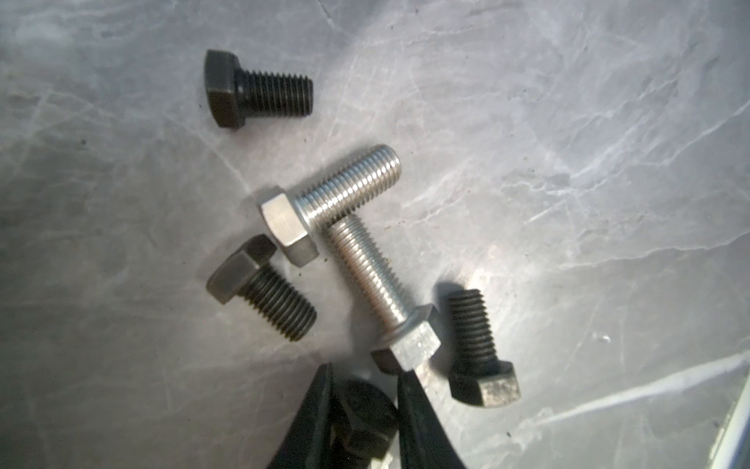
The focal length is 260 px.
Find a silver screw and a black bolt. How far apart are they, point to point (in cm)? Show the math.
Silver screw: at (410, 342), depth ≈ 8.2 cm
Black bolt: at (243, 93), depth ≈ 8.8 cm
Difference in the image plane ≈ 9.3 cm
Depth difference = 8.8 - 8.2 = 0.6 cm
Straight-line distance = √(difference in the image plane² + depth difference²) = √(9.3² + 0.6²) = 9.3 cm
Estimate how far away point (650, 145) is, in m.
0.121
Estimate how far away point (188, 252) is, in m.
0.097
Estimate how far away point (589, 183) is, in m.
0.116
